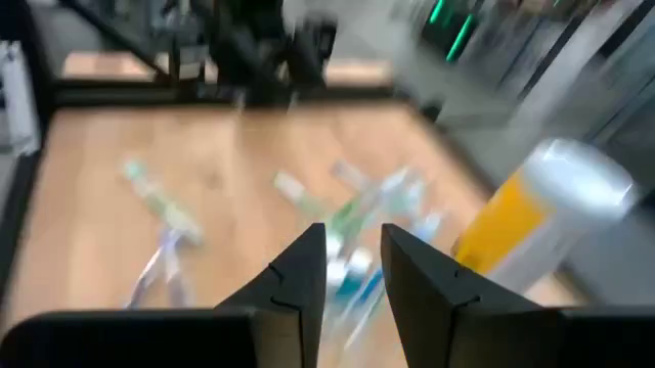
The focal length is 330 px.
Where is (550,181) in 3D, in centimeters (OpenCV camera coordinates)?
(23.7, 0.0, 34.8)

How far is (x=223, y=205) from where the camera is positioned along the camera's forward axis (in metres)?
0.480

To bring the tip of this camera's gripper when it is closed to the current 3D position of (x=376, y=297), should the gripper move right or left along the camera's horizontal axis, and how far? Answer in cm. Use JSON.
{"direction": "right", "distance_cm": 4.1}

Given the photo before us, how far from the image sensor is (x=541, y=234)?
353 mm

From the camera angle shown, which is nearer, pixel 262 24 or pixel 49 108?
pixel 262 24

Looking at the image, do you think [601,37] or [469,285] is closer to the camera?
[469,285]

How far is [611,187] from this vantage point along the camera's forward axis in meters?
0.342

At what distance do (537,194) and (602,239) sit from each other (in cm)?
217.4

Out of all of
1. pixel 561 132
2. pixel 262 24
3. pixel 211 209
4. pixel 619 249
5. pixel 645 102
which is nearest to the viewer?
pixel 262 24

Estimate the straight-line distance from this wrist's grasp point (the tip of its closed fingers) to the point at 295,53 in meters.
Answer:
0.270

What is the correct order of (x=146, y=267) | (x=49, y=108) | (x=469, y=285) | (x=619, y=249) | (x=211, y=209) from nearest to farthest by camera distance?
(x=469, y=285) → (x=146, y=267) → (x=211, y=209) → (x=49, y=108) → (x=619, y=249)

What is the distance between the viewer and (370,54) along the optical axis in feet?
10.381

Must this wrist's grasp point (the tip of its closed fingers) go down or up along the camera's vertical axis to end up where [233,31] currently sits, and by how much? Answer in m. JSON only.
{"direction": "up", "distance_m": 0.155}

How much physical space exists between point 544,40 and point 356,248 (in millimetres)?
3531

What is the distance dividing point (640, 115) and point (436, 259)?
136.55 inches

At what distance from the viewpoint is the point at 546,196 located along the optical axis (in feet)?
1.132

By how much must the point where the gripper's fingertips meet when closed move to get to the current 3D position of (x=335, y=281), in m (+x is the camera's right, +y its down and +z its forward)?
(-0.001, 0.084, 0.230)

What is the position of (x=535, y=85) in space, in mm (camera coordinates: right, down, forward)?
(2086, -958, 3275)

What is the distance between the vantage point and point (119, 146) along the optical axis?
51.3cm

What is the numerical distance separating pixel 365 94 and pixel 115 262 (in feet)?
1.982

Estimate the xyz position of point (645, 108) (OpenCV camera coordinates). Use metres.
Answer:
(2.416, -0.550, 2.495)

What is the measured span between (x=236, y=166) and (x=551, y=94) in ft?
12.624

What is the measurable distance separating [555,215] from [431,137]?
0.431 m

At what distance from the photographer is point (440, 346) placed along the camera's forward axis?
6.5 cm

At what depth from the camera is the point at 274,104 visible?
27.19 inches

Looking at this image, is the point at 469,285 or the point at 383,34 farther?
the point at 383,34

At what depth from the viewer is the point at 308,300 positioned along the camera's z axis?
0.064 metres
